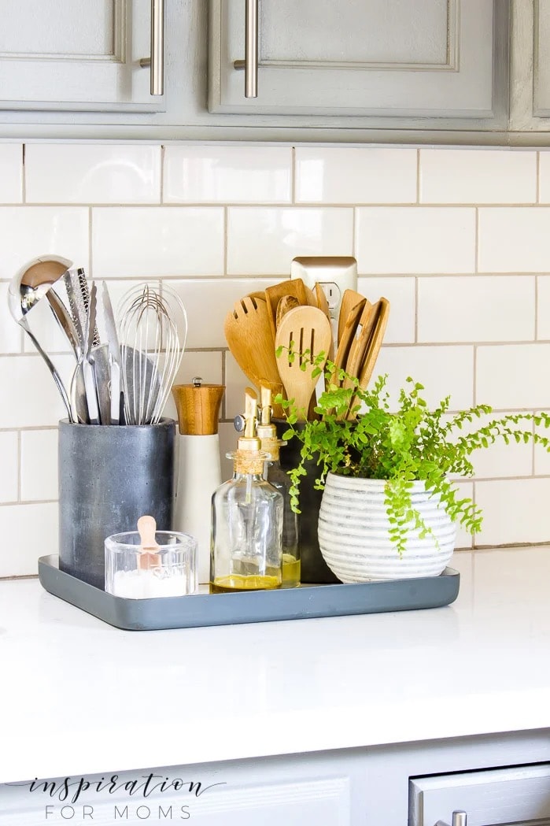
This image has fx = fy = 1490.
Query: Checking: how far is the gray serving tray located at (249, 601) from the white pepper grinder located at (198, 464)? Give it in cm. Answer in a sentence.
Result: The direct distance between the gray serving tray located at (249, 601) and the white pepper grinder located at (198, 464) works out to 19.2 cm.
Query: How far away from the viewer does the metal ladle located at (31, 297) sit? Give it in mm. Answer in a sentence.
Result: From the viewpoint of this photo, the metal ladle located at (31, 297) is 1558 mm away.
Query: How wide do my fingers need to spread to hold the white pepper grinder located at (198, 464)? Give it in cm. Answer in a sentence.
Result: The white pepper grinder located at (198, 464) has a width of 4.6 cm.
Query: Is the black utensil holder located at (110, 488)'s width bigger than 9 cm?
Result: Yes
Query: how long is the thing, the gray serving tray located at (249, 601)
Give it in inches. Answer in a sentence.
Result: The overall length of the gray serving tray located at (249, 601) works out to 16.1 in.
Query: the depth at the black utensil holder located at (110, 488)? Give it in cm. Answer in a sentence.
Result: From where the picture was taken, the black utensil holder located at (110, 488) is about 155.5 cm away.
